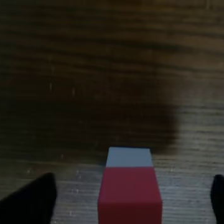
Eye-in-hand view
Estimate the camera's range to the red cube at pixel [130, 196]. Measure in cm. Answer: 8.1 cm
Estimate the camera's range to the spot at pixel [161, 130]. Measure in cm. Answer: 12.4 cm
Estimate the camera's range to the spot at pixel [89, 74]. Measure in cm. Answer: 11.8 cm
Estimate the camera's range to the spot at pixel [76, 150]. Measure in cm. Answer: 13.1 cm
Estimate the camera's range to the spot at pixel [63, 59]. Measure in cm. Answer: 11.7 cm
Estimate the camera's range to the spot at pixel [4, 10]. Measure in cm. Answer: 11.3 cm
